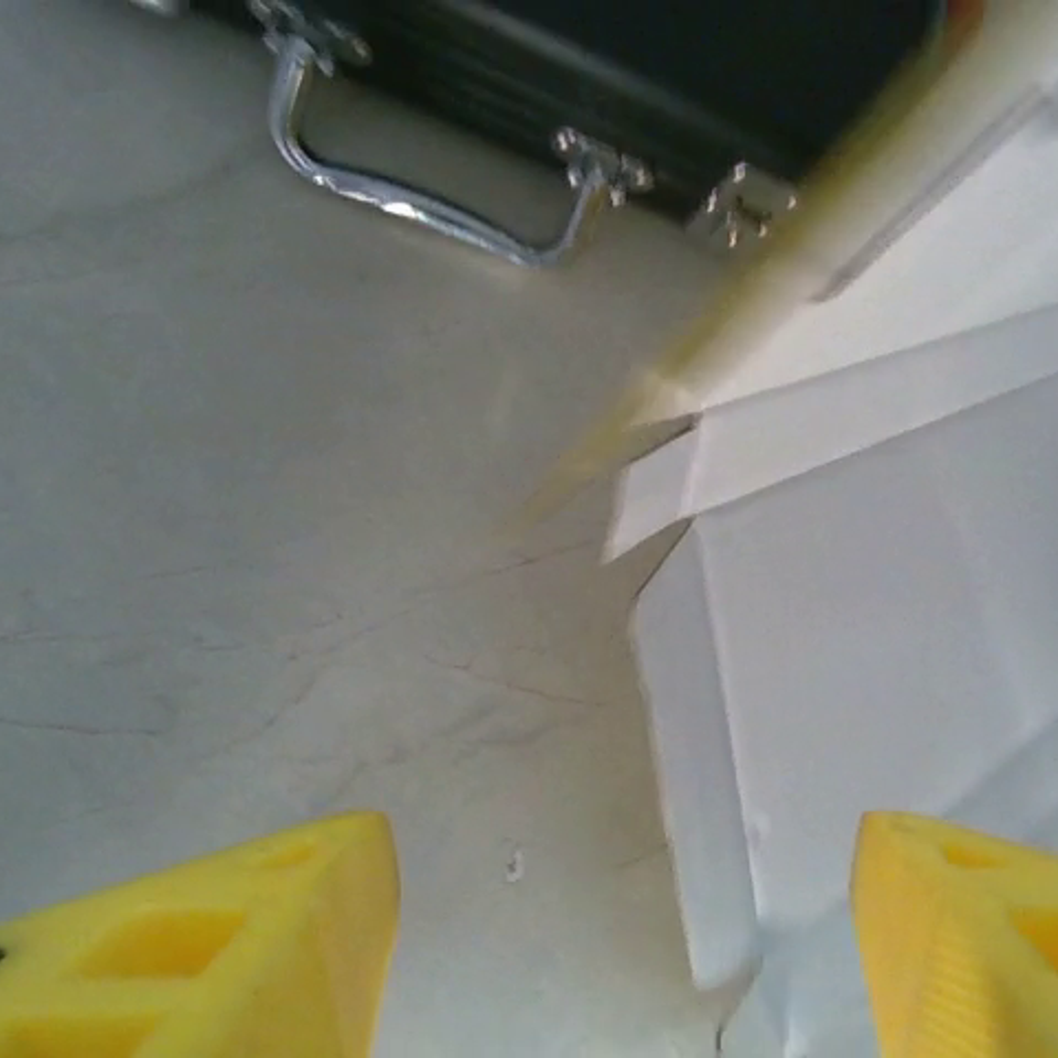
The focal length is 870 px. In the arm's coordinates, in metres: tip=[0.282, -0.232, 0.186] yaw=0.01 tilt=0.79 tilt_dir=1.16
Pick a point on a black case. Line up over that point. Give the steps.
Black case: at (697, 87)
Where the gripper would land: (394, 795)
Offset right in the picture ~ 0.068 m
Offset up in the picture ~ 0.204 m
Picture right, in the arm's axes = (cos(yaw), sin(yaw)) = (cos(0.01), sin(0.01)) = (1.000, 0.010)
Picture up, in the arm's axes = (-sin(yaw), cos(yaw)) = (-0.010, 1.000)
Move = offset right * picture right + offset up * picture up = 0.068 * (1.000, 0.010) + 0.204 * (-0.010, 1.000) = (0.066, 0.205) m
Target = tip + move = (0.282, -0.232) + (0.066, 0.205) = (0.348, -0.027) m
Length of the move = sqrt(0.066**2 + 0.205**2) = 0.215 m
Lined up before moving (within 0.02 m)? 0.215 >= 0.02, so no
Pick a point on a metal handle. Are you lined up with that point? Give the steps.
Metal handle: at (602, 175)
Where the gripper would land: (394, 795)
Offset right in the picture ~ 0.050 m
Offset up in the picture ~ 0.192 m
Picture right, in the arm's axes = (cos(yaw), sin(yaw)) = (cos(0.01), sin(0.01)) = (1.000, 0.010)
Picture up, in the arm's axes = (-sin(yaw), cos(yaw)) = (-0.010, 1.000)
Move = offset right * picture right + offset up * picture up = 0.050 * (1.000, 0.010) + 0.192 * (-0.010, 1.000) = (0.048, 0.193) m
Target = tip + move = (0.282, -0.232) + (0.048, 0.193) = (0.330, -0.039) m
Length of the move = sqrt(0.048**2 + 0.193**2) = 0.199 m
Lined up (within 0.02 m)? 0.199 >= 0.02, so no
